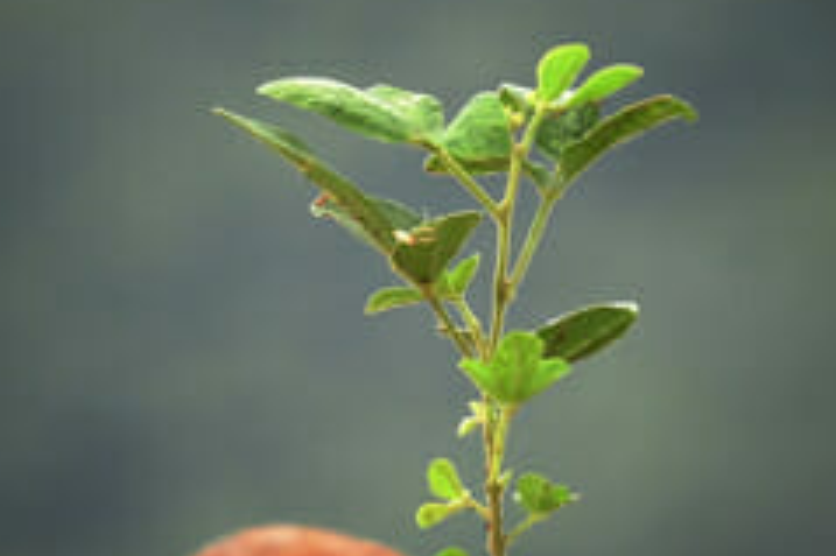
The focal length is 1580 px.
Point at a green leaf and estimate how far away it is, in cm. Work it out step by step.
Position in the image: (330, 187)
Edges: (215, 110), (393, 239)
Span in the image = √((393 - 215)² + (239 - 110)²) = 220 px
Actual span ≈ 4.4 cm
Distance = focal length × actual span / span in the image = 1580 × 4.4 / 220 = 31.6 cm
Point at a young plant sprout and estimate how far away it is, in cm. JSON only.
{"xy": [442, 274], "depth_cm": 31.9}
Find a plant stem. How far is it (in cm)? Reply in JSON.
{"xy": [498, 319], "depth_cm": 31.8}
